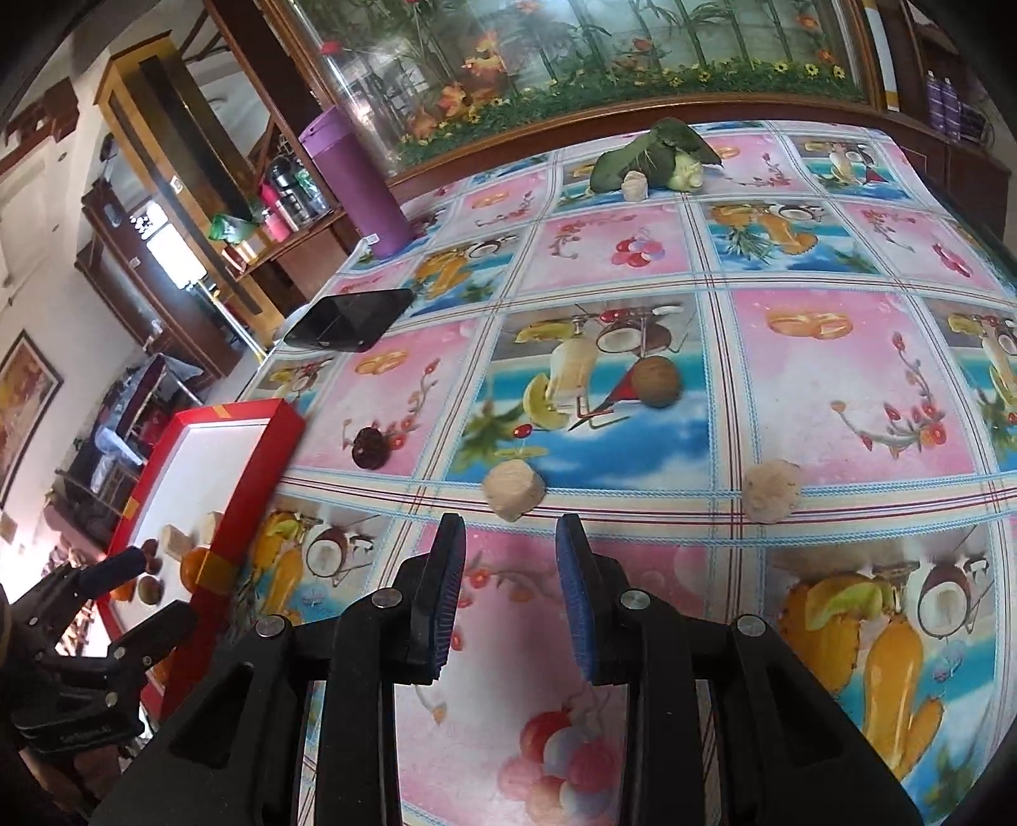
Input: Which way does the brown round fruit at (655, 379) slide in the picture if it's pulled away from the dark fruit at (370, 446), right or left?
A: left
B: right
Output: B
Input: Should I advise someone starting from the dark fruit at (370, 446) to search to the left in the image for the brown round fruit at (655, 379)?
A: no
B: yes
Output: A
